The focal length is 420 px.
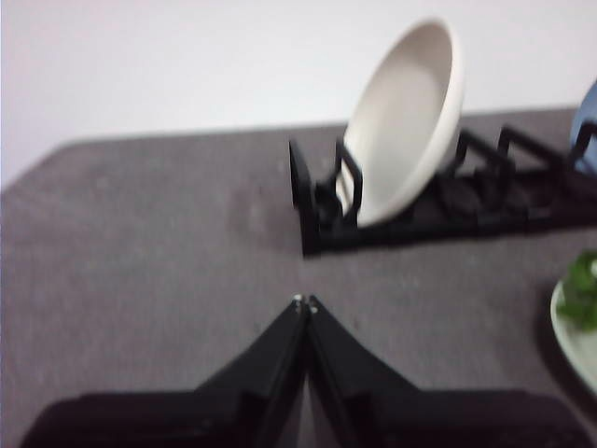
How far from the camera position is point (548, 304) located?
1.057 feet

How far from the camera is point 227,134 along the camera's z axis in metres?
0.718

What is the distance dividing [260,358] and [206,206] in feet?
1.342

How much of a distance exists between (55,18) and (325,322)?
74.8cm

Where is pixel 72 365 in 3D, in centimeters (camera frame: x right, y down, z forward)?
(-15.7, 9.5, 28.8)

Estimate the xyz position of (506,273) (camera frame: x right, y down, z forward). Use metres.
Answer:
(0.169, 0.041, 0.357)

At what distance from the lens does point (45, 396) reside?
0.874 ft

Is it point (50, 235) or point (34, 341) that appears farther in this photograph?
point (50, 235)

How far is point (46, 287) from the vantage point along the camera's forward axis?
14.31 inches

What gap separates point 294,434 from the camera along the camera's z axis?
4.23 inches

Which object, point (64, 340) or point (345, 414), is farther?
point (64, 340)

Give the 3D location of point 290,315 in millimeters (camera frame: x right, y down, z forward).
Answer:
(-4, 25, 114)

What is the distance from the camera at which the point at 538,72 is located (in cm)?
77.3

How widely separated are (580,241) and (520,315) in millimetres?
137

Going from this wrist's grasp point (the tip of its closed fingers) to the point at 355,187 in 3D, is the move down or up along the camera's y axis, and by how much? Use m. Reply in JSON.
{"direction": "up", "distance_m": 0.061}

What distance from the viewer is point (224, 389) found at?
3.08 inches

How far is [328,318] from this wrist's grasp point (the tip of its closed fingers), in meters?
0.020

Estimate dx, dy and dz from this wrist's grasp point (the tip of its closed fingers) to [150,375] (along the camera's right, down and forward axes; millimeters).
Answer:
(-101, 71, 145)

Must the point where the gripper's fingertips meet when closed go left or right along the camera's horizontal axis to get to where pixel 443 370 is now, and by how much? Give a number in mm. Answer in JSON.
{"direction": "right", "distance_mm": 88}

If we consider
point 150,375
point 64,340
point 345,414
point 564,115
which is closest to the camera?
point 345,414

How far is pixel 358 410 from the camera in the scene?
2.51 inches

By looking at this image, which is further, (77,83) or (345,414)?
(77,83)

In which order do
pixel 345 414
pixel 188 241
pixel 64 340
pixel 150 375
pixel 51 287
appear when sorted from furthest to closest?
pixel 188 241 > pixel 51 287 > pixel 64 340 > pixel 150 375 > pixel 345 414

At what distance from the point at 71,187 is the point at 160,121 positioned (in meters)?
0.236

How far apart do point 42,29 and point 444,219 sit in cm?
66.4

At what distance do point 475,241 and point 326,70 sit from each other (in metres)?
0.447

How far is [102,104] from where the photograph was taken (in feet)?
2.337
